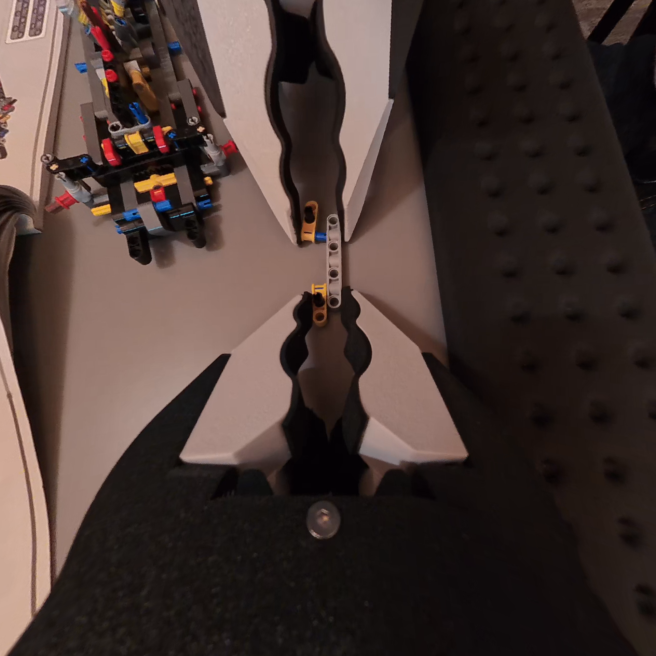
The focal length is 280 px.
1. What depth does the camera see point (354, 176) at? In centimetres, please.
The camera is 13.0 centimetres from point (354, 176).
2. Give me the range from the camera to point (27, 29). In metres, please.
Point (27, 29) sits about 0.212 metres away.
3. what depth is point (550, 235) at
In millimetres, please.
About 131 millimetres from the camera.
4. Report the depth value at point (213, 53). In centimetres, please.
About 10.5 centimetres.
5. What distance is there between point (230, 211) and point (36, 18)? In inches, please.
I get 9.5 inches.
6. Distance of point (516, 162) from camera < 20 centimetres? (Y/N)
Y
